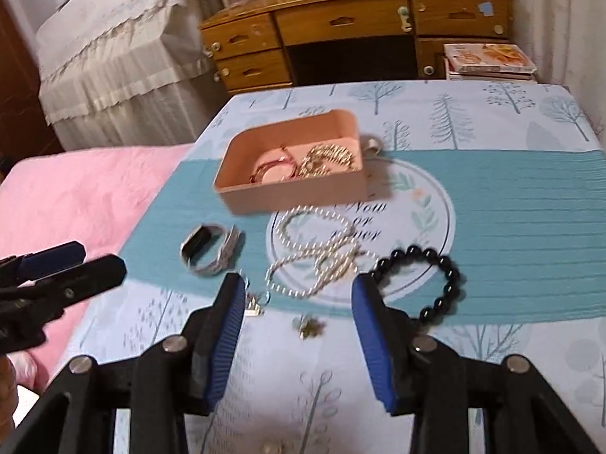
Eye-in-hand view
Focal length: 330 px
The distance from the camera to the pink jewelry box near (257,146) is 47 cm.
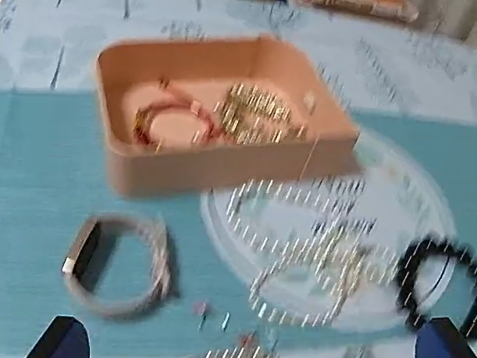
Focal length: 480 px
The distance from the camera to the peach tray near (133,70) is 38 cm.
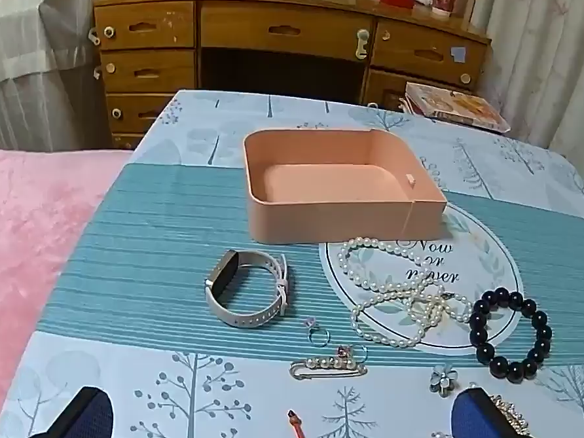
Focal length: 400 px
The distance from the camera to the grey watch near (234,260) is 31 cm.
